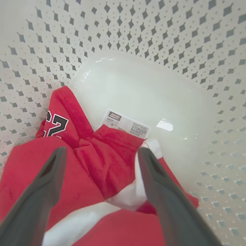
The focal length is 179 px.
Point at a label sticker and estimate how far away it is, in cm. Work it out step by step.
Position in the image: (126, 125)
Edges: (103, 118), (147, 136)
Size in pixels = √((147 − 103)² + (136 − 118)²) = 48 px
Physical size ≈ 6.1 cm
Depth = focal length × physical size ÷ size in pixels = 179 × 6.1 ÷ 48 = 22.7 cm
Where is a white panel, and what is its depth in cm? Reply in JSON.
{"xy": [77, 224], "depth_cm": 15.9}
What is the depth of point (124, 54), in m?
0.196
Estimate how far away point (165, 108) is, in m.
0.225
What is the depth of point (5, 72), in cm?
15.6
